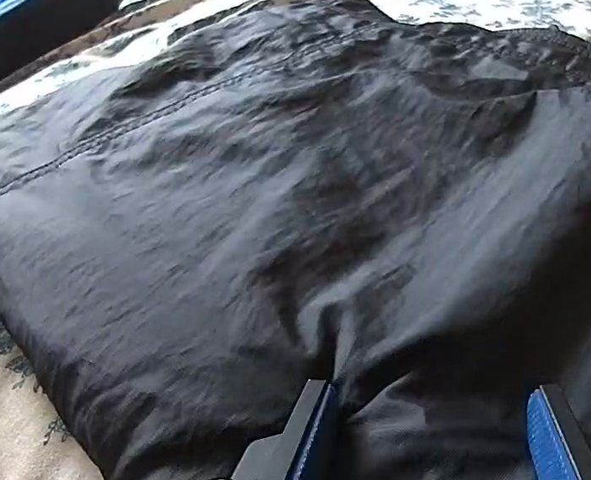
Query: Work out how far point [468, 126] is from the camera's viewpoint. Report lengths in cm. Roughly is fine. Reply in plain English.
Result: The depth is 19 cm.
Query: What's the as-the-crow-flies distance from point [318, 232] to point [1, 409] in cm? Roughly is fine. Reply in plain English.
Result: About 14 cm apart.
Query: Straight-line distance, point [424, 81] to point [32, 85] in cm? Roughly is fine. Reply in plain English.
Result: 39 cm
